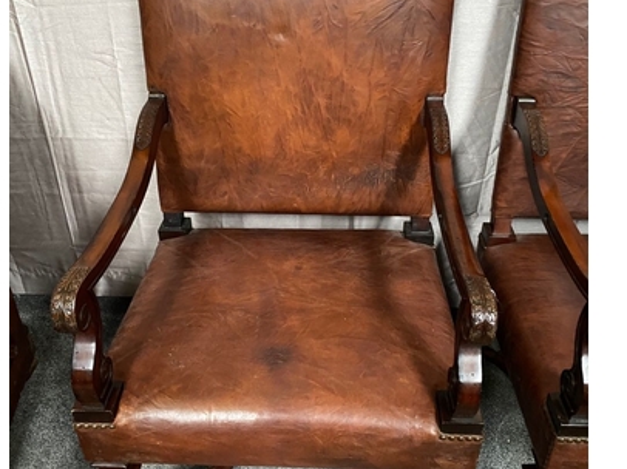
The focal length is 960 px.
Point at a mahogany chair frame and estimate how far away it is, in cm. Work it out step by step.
Pixel: (107, 388)
Edges: (56, 323), (477, 355)
Apparent size = √((477 − 56)² + (355 − 323)²) = 422 px
Physical size ≈ 64.9 cm
Depth = focal length × physical size / apparent size = 960 × 64.9 / 422 = 147.6 cm
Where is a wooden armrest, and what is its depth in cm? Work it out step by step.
Pixel: (94, 266)
Edges: (73, 417), (150, 93)
Apparent size = √((150 − 73)² + (417 − 93)²) = 333 px
Physical size ≈ 50.1 cm
Depth = focal length × physical size / apparent size = 960 × 50.1 / 333 = 144.4 cm
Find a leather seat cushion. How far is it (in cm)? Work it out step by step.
Pixel: (284, 354)
Edges: (115, 360), (451, 347)
Apparent size = √((451 − 115)² + (360 − 347)²) = 336 px
Physical size ≈ 53.5 cm
Depth = focal length × physical size / apparent size = 960 × 53.5 / 336 = 152.9 cm
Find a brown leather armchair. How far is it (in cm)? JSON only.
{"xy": [288, 136], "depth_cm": 169.0}
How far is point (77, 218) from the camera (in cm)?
211.1
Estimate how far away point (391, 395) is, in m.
1.456
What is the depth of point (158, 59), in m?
1.636
